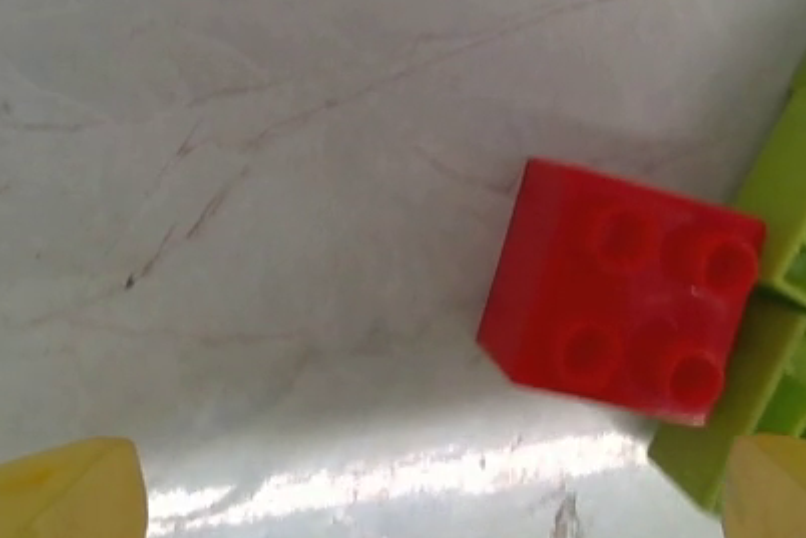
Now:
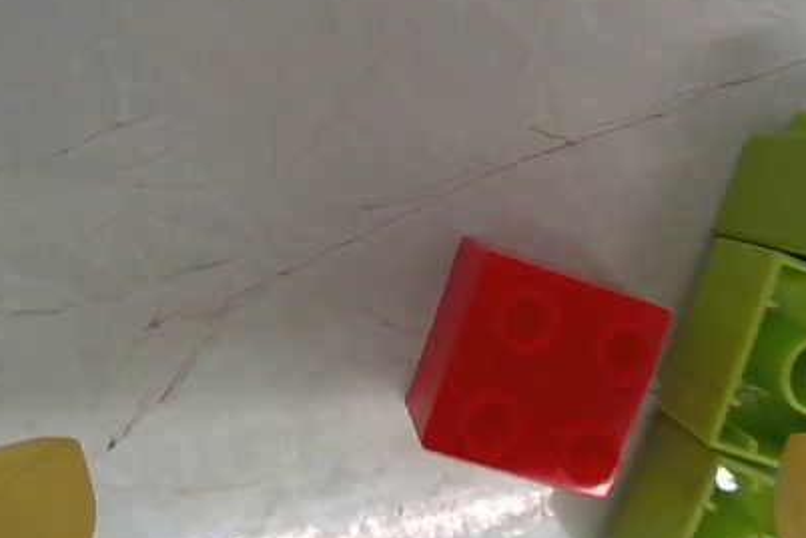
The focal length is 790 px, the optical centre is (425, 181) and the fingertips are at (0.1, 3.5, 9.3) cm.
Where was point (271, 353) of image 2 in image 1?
[312, 192]
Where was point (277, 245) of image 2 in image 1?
[326, 72]
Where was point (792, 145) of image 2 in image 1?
out of view
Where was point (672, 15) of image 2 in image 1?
out of view
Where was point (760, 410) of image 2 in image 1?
out of view
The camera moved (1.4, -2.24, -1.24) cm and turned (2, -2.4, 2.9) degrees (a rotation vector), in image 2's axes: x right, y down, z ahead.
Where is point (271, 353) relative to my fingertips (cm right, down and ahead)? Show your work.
In image 1: (312, 192)
Lens distortion: small
Corrected for the turn = (312, 192) rotated by (-2, 2.4, -2.9) degrees = (347, 224)
Shift in y = 224 - 353 = -129 px
Pixels from centre = 224 - 181 = 43 px
Depth = (focal length · move down - pixels from centre · move ahead) / shift = (790 · (-2.24) - 43 · (-1.24)) / (-129) = (-1769.6 - (-53.32)) / (-129) = -1716.28 / (-129) = 13.3 cm
Right of the camera = (x - centre x) · depth / focal length = (271 - 425) · 13.3 / 790 = -2.6 cm
Down from the camera = (y - centre y) · depth / focal length = (353 - 181) · 13.3 / 790 = 2.9 cm
Offset = (right, down, depth) - fingertips = (-2.6, 2.9, 13.3) - (0.1, 3.5, 9.3) = (-2.7, -0.6, 4.0) cm
Between the fingers? no
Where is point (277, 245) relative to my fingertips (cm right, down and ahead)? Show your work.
In image 1: (326, 72)
Lens distortion: small
Corrected for the turn = (326, 72) rotated by (-2, 2.4, -2.9) degrees = (355, 105)
Shift in y = 105 - 245 = -140 px
Pixels from centre = 105 - 181 = -76 px
Depth = (focal length · move down - pixels from centre · move ahead) / shift = (790 · (-2.24) - (-76) · (-1.24)) / (-140) = (-1769.6 - 94.24) / (-140) = -1863.84 / (-140) = 13.3 cm
Right of the camera = (x - centre x) · depth / focal length = (277 - 425) · 13.3 / 790 = -2.5 cm
Down from the camera = (y - centre y) · depth / focal length = (245 - 181) · 13.3 / 790 = 1.1 cm
Offset = (right, down, depth) - fingertips = (-2.5, 1.1, 13.3) - (0.1, 3.5, 9.3) = (-2.6, -2.4, 4.0) cm
Between the fingers? no
